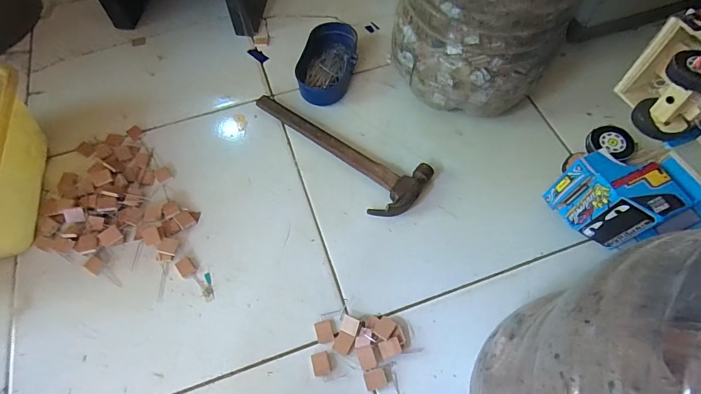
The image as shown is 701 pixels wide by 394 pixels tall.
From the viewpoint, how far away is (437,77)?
0.536m

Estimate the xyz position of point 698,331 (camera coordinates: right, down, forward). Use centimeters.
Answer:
(14.5, 5.6, 16.1)

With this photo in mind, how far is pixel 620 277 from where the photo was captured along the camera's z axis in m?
0.222

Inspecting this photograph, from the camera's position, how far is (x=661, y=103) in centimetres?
39.4

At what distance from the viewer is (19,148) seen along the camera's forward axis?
50.6cm

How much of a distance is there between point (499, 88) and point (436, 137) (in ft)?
0.394

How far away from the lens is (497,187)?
22.55 inches

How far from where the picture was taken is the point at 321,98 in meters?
0.643

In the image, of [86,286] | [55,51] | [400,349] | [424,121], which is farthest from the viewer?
[55,51]

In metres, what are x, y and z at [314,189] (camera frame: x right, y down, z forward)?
(-0.053, -0.011, 0.567)

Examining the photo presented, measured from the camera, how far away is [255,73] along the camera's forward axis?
681mm

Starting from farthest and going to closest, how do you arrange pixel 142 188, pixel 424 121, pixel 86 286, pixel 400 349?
pixel 424 121, pixel 142 188, pixel 86 286, pixel 400 349

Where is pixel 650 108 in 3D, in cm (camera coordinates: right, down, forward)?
(31.5, -9.3, 40.8)

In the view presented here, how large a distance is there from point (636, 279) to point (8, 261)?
2.229 ft

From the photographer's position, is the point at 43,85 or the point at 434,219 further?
the point at 43,85

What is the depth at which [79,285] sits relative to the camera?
0.498m

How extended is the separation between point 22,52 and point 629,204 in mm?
991

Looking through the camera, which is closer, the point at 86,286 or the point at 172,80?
the point at 86,286

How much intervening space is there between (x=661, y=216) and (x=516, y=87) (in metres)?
0.232

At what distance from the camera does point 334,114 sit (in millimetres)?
636

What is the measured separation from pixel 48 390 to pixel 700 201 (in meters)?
0.755

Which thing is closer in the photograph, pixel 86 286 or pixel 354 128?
pixel 86 286

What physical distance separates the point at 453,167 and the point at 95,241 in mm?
511
